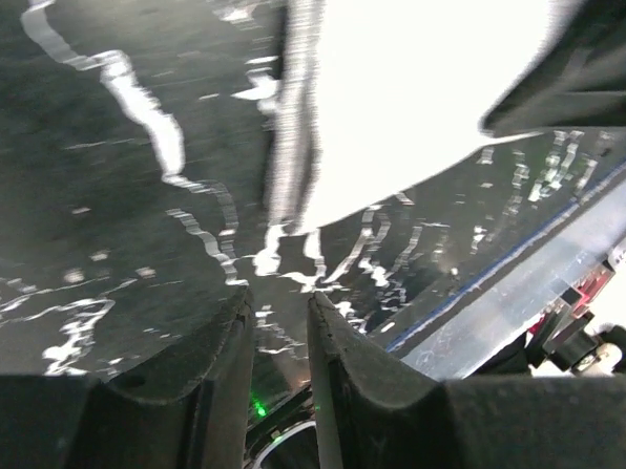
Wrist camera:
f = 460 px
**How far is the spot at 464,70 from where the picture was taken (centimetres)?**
21 centimetres

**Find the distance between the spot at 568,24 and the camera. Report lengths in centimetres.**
23 centimetres

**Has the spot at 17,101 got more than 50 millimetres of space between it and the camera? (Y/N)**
Y

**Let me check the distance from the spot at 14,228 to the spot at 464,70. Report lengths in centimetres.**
19 centimetres

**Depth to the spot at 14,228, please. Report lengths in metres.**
0.13 metres

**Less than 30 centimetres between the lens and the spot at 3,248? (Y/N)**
Y

